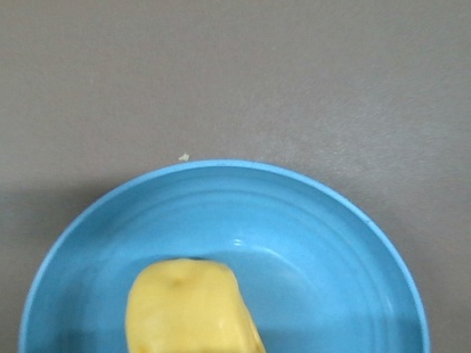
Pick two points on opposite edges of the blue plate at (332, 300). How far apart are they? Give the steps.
True size ≈ 19.3 cm
Opposite edges: (21, 337), (427, 337)
Size in the image = 427 − 21 = 406 px
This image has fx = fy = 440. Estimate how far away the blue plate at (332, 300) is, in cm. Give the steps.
Depth = focal length × true size / size in the image = 440 × 19.3 / 406 = 20.9 cm
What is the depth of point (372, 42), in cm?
21.5
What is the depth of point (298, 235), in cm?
21.6
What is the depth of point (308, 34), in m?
0.215
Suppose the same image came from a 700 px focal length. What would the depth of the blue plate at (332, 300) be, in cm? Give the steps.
Depth = focal length × true size / size in the image = 700 × 19.3 / 406 = 33.3 cm
